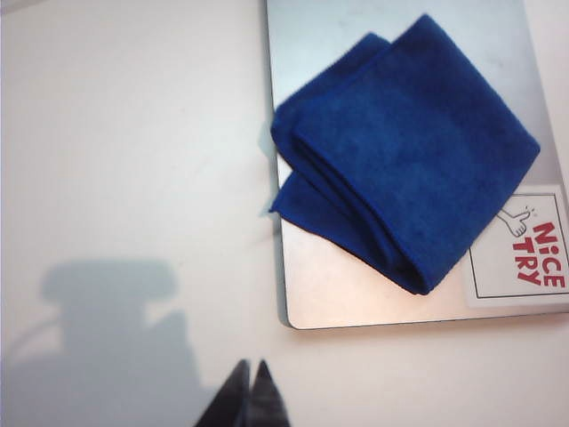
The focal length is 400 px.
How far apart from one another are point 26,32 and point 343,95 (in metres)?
0.271

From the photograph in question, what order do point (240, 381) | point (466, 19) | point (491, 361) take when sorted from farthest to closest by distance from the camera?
point (466, 19) → point (491, 361) → point (240, 381)

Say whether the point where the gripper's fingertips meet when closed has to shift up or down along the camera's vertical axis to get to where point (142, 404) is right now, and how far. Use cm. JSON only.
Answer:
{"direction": "down", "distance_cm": 9.4}

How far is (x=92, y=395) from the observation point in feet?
0.924

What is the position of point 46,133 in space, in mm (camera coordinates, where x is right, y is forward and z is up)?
(-193, 320, 64)

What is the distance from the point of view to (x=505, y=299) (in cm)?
29.5

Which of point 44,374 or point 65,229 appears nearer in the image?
point 44,374

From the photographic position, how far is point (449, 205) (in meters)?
0.288

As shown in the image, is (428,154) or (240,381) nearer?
(240,381)

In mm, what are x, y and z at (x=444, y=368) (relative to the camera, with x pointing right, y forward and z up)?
(113, 300, -114)

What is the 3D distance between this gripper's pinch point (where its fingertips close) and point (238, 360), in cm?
21.1

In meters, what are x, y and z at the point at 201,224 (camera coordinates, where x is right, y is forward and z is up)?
(-0.070, 0.313, -0.008)

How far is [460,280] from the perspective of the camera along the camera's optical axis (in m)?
0.296

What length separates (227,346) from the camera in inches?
11.59

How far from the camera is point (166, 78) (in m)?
0.337

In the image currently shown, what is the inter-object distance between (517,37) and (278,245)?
27.1cm

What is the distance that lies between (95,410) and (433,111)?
12.74 inches

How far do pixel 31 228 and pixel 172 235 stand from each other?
10.3cm

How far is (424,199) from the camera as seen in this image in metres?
0.287

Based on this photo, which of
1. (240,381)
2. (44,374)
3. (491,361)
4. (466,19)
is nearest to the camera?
(240,381)

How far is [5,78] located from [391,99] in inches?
12.18

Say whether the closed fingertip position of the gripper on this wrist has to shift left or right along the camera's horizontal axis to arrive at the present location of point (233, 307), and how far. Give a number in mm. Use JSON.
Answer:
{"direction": "left", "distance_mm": 34}

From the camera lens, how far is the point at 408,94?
307mm

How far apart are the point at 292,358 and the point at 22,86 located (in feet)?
0.994

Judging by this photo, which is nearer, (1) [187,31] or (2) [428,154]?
(2) [428,154]

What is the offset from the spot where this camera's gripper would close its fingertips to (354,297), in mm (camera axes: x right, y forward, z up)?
(54, 194, -21)

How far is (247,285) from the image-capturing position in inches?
12.01
